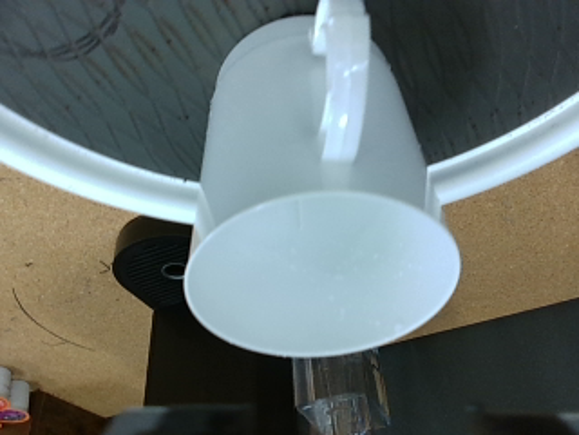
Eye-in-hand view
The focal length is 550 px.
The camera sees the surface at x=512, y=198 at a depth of 53 centimeters.
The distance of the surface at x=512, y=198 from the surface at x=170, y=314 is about 36 centimeters.
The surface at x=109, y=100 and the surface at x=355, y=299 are 11 centimeters apart.
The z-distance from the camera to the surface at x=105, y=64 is 19 centimeters.
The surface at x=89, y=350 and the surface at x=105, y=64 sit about 61 centimeters from each other.
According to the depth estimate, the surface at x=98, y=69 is 19 centimeters from the camera.
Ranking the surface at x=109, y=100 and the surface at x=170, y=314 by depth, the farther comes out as the surface at x=170, y=314.
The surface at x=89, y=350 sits 72 centimeters from the camera.
